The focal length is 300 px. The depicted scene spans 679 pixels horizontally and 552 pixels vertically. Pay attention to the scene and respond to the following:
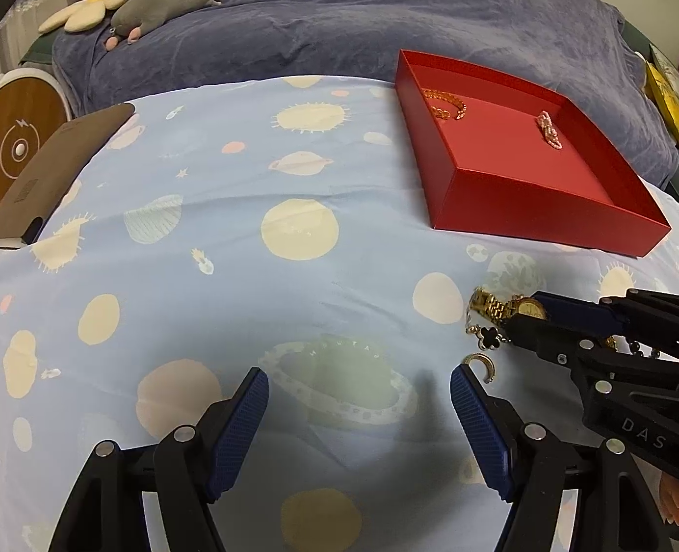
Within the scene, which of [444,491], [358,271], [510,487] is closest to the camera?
[510,487]

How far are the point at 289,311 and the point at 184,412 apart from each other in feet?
0.24

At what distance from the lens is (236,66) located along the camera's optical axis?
1.987 feet

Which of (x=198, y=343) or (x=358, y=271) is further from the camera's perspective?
(x=358, y=271)

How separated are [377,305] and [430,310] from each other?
28 millimetres

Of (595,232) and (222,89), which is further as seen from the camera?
(222,89)

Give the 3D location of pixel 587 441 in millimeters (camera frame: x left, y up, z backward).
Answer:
(-141, -93, -111)

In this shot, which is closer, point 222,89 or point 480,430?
point 480,430

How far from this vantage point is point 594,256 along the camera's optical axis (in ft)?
0.59

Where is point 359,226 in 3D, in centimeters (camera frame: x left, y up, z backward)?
(-1.2, 3.0, -17.9)

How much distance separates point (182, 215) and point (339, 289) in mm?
116

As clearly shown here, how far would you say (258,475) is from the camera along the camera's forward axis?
0.348 feet

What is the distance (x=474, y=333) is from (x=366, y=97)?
0.26m

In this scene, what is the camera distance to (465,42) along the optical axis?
0.54 metres

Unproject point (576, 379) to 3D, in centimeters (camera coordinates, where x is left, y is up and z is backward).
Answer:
(-9.5, -4.1, -9.0)

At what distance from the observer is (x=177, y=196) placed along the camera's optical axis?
0.19 meters

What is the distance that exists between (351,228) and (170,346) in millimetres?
120

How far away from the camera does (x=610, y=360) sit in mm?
79

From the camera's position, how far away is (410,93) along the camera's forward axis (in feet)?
0.76

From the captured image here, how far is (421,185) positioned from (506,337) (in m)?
0.12

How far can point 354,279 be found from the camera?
160 mm

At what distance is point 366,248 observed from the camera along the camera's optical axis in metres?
0.17

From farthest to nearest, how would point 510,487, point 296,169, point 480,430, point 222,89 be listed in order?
point 222,89
point 296,169
point 480,430
point 510,487
